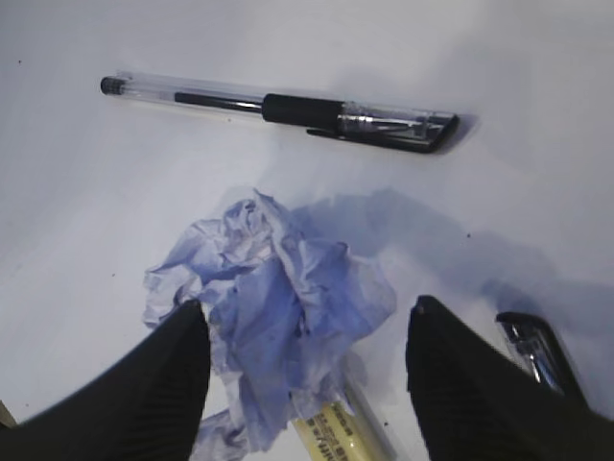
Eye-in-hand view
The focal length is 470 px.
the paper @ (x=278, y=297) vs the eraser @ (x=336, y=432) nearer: the paper
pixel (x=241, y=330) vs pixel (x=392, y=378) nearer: pixel (x=241, y=330)
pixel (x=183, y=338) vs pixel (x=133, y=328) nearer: pixel (x=183, y=338)
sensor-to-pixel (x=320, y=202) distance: 17 centimeters
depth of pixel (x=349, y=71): 17 centimeters
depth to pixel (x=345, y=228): 17 centimeters
